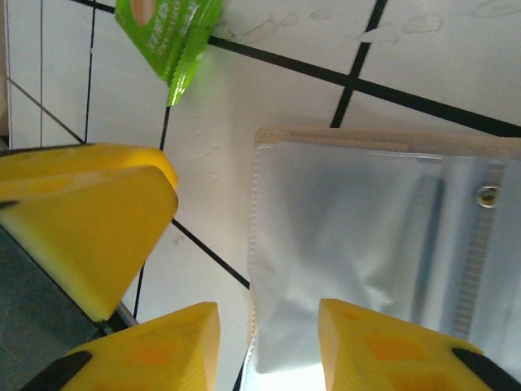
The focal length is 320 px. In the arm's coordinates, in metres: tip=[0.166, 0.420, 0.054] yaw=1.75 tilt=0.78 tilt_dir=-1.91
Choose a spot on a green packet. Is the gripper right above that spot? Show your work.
Green packet: at (168, 30)
Going straight down, the gripper lands at: (333, 280)
Error right in the picture ≈ -0.071 m
Error up in the picture ≈ 0.105 m
Picture right, in the arm's axes = (cos(yaw), sin(yaw)) = (cos(1.75), sin(1.75)) = (-0.178, 0.984)
Picture up, in the arm's axes = (-sin(yaw), cos(yaw)) = (-0.984, -0.178)
Move = error right · picture right + error up · picture up = -0.071 · (-0.178, 0.984) + 0.105 · (-0.984, -0.178) = (-0.091, -0.089) m
New position = tip + move = (0.166, 0.420) + (-0.091, -0.089) = (0.075, 0.331) m
Distance to move = √((-0.091)² + (-0.089)²) = 0.127 m
Lined up (within 0.02 m)? 0.127 ≥ 0.02, so no
